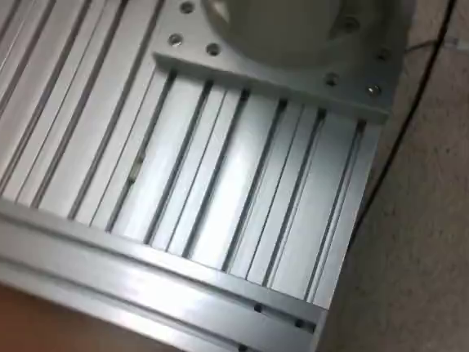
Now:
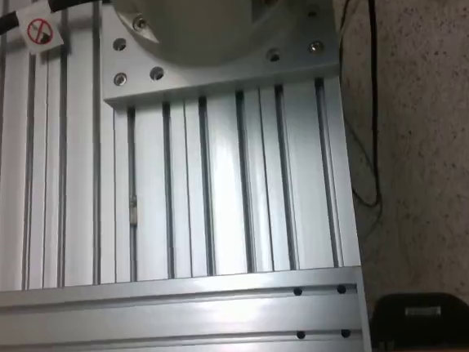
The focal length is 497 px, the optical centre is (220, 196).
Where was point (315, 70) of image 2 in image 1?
[363, 110]
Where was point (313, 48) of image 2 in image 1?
[370, 89]
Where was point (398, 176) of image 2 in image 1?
[366, 247]
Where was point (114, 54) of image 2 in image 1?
[178, 14]
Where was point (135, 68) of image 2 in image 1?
[194, 35]
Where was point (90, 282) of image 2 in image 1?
[65, 214]
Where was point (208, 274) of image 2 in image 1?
[183, 255]
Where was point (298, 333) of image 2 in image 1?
[241, 347]
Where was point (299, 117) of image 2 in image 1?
[330, 149]
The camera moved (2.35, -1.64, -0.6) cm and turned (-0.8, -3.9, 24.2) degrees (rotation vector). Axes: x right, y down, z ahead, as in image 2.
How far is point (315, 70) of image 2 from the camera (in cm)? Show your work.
In image 1: (363, 110)
Lens distortion: small
Without the rotation = (363, 110) rotated by (0.8, 3.9, -24.2) degrees = (349, 42)
Shift in x = 349 - 315 = 34 px
Pixels from centre = 349 - 220 = 129 px
Depth = (focal length * move right - pixels from centre * move ahead) / shift = (497 * 2.35 - 129 * (-0.6)) / 34 = (1167.95 - (-77.4)) / 34 = 1245.35 / 34 = 36.6 cm
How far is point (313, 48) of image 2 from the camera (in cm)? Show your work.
In image 1: (370, 89)
Lens distortion: small
Without the rotation = (370, 89) rotated by (0.8, 3.9, -24.2) degrees = (347, 19)
Shift in x = 347 - 313 = 34 px
Pixels from centre = 347 - 220 = 127 px
Depth = (focal length * move right - pixels from centre * move ahead) / shift = (497 * 2.35 - 127 * (-0.6)) / 34 = (1167.95 - (-76.2)) / 34 = 1244.15 / 34 = 36.6 cm
